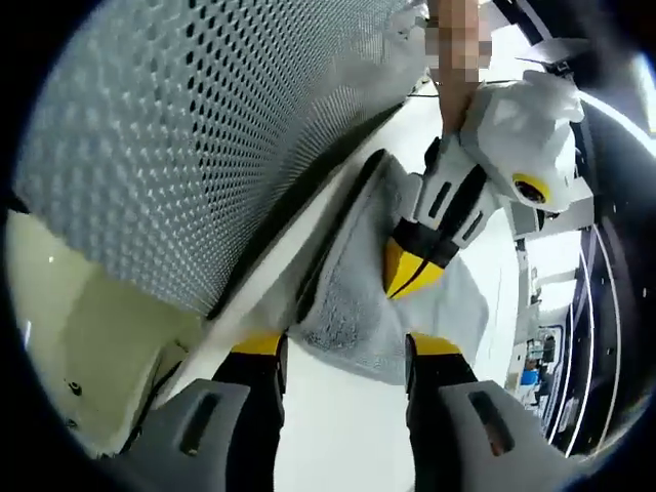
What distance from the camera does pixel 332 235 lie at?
0.150m

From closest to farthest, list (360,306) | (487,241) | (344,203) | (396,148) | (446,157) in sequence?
(446,157), (360,306), (344,203), (396,148), (487,241)

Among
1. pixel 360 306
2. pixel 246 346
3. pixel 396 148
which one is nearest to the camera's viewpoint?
pixel 246 346

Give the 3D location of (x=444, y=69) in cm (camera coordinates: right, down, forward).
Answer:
(7.7, -12.5, 10.9)

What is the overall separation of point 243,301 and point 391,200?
0.455ft

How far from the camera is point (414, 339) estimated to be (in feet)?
0.323

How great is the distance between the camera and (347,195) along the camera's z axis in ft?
0.549

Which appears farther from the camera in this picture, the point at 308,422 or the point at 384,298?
the point at 384,298

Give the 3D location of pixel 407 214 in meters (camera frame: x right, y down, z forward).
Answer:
(0.042, -0.015, 0.130)

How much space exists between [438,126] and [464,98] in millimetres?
336

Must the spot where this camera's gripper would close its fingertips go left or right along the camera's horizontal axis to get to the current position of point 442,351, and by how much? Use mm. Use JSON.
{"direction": "right", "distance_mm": 37}

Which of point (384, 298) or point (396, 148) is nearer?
point (384, 298)

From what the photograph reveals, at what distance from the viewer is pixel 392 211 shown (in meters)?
0.179

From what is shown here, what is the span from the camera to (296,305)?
12.3 centimetres

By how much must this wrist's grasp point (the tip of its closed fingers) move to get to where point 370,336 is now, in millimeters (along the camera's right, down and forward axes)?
(11, 14, 14)

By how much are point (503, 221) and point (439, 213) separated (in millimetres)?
964

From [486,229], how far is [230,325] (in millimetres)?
579

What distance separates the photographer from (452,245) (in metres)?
0.150

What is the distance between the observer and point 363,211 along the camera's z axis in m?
0.154

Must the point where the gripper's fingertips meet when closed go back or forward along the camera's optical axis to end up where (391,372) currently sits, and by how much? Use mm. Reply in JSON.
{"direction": "forward", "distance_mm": 24}

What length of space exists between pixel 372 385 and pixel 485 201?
171 millimetres

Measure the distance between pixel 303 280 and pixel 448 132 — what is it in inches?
5.01

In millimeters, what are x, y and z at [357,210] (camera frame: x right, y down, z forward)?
(12, -20, 151)

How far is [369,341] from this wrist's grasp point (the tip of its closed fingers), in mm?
24

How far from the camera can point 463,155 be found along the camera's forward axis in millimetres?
111

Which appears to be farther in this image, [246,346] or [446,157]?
[446,157]

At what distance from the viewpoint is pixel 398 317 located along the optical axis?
0.167m
